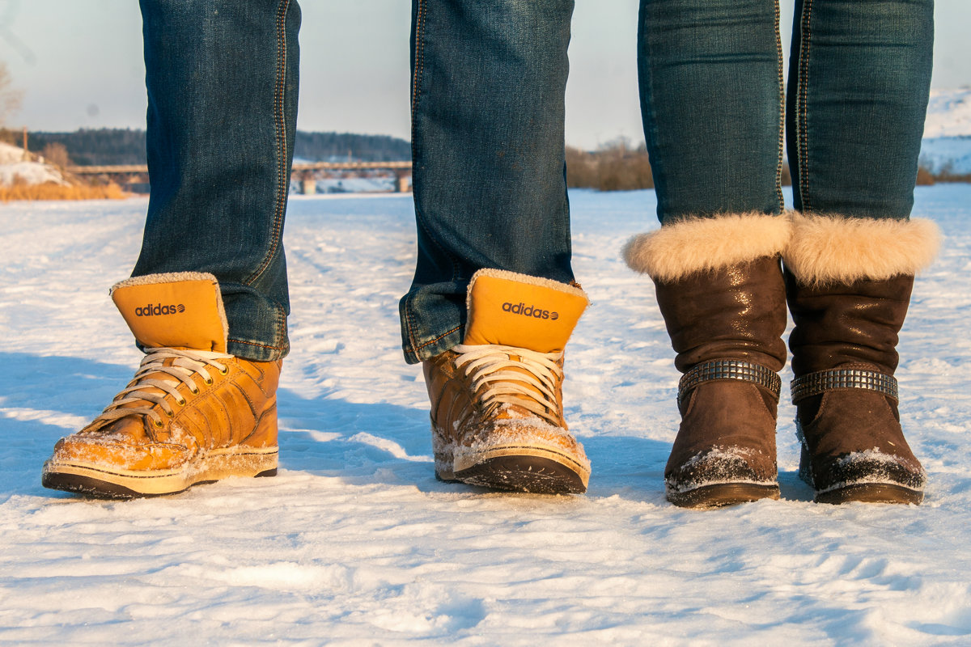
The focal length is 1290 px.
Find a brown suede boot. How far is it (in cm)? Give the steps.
Position in the image: (720, 351)
Opposite edges: (718, 217), (727, 502)
Size in pixels = sqrt((727 - 718)**2 + (502 - 217)**2) = 285 px
Physical size ~ 25.7 cm
Depth = focal length * physical size / size in pixels = 1290 * 25.7 / 285 = 116.3 cm
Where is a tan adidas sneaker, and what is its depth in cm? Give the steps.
Position in the image: (174, 400)
Opposite edges: (123, 496), (218, 288)
Size in pixels = sqrt((218 - 123)**2 + (496 - 288)**2) = 229 px
Physical size ~ 21.0 cm
Depth = focal length * physical size / size in pixels = 1290 * 21.0 / 229 = 118.3 cm
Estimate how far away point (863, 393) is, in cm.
115.9
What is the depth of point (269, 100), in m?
1.24
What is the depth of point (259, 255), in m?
1.23
